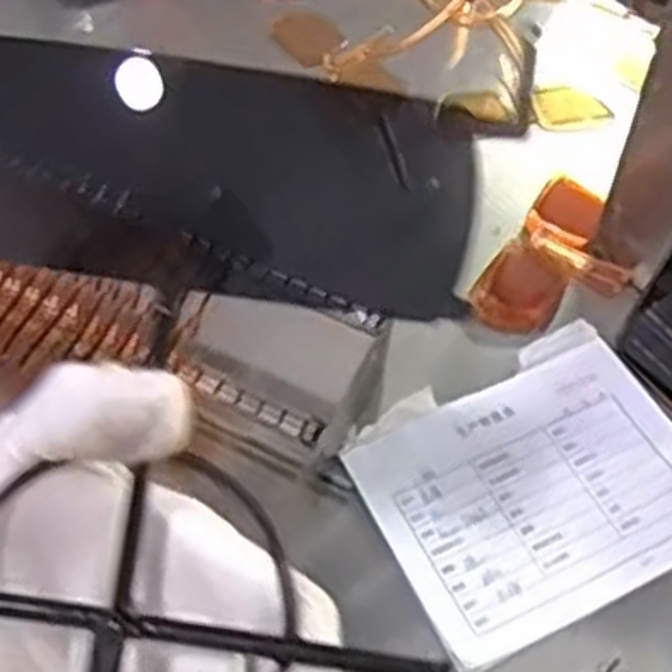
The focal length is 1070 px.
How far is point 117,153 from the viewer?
2.183 feet

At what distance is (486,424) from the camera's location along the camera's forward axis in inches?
24.43

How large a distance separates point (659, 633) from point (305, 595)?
0.332 meters

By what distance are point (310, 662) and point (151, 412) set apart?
2.93 inches

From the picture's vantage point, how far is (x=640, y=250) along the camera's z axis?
0.678 meters

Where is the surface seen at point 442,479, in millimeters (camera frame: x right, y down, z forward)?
(55, 73, 600)

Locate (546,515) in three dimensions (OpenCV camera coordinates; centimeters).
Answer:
(10.8, 8.9, 59.3)

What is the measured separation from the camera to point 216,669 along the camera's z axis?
0.995 feet

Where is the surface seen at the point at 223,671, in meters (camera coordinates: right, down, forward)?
(-0.031, 0.087, 0.303)

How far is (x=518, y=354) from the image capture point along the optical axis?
648 mm

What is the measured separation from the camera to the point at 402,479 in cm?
59.8

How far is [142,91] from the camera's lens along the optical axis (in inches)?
14.62

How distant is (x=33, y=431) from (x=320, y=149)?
18.32 inches

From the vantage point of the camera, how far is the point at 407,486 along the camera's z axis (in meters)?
0.596

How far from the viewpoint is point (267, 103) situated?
67.4 centimetres
